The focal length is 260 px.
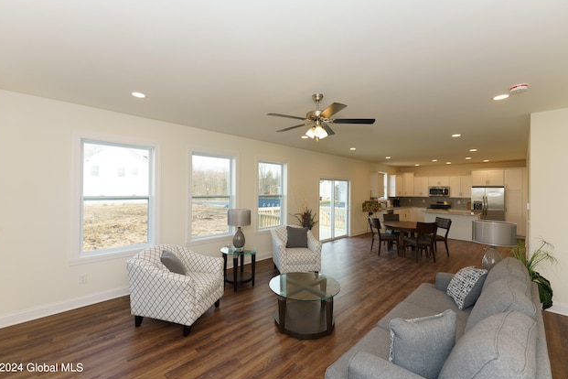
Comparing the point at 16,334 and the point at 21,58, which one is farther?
the point at 16,334

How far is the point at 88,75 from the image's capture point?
247cm

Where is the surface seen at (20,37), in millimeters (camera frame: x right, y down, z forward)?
(-1922, -1110, 1853)

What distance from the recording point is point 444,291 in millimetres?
2949

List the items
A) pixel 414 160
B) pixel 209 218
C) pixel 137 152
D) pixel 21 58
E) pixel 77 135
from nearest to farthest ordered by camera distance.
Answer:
pixel 21 58
pixel 77 135
pixel 137 152
pixel 209 218
pixel 414 160

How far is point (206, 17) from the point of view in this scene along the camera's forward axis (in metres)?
1.65

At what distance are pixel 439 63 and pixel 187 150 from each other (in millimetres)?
3753

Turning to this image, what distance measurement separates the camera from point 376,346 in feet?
6.14

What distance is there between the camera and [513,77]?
96.1 inches

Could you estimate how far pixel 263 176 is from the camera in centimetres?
586

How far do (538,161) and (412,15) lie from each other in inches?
133

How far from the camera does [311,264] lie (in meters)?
4.52

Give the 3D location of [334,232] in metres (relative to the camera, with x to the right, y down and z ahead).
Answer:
(1.62, 1.41, 8.26)

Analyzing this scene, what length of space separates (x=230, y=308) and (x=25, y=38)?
10.9 feet

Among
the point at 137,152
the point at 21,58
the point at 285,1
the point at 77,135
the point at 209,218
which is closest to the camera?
the point at 285,1

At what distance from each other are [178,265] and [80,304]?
1.57m

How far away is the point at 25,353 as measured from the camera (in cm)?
241

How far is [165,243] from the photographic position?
13.5ft

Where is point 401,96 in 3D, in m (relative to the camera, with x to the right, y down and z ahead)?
(1.37, -1.07, 2.97)

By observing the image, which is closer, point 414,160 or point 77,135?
point 77,135

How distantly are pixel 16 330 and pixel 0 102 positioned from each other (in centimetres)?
254

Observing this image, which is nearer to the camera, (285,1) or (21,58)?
(285,1)

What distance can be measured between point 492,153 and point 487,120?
419 cm
